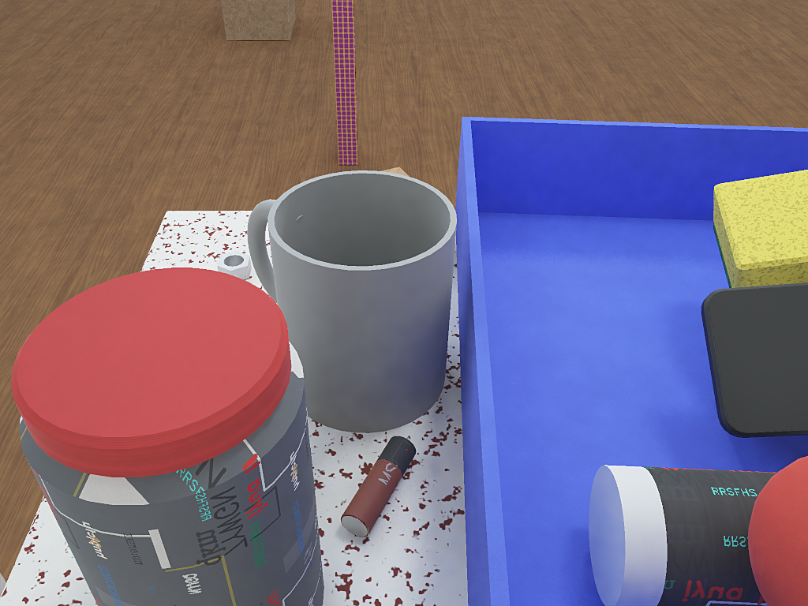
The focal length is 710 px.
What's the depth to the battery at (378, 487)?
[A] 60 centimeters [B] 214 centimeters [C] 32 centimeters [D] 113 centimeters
C
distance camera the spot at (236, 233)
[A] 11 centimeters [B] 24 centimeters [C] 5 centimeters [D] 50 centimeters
D
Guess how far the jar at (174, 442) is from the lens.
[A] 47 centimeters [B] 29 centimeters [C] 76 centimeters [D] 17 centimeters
D
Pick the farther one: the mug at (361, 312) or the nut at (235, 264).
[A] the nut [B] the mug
A
